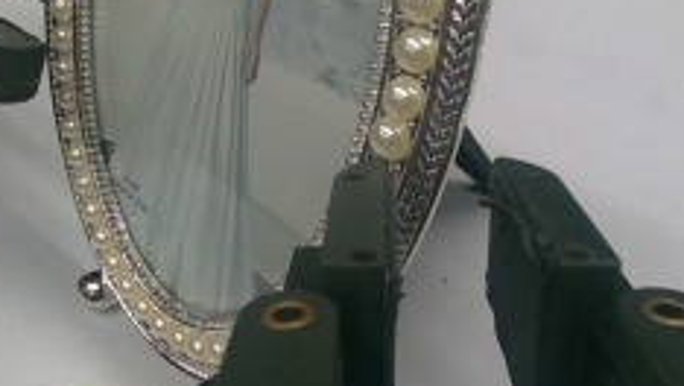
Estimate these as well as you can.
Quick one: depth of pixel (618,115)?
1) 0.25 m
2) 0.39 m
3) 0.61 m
1) 0.25 m
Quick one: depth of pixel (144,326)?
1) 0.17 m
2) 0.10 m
1) 0.17 m
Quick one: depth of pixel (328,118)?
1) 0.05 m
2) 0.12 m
2) 0.12 m
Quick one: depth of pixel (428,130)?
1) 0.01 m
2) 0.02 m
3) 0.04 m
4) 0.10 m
4) 0.10 m
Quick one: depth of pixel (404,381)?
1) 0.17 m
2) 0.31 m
1) 0.17 m
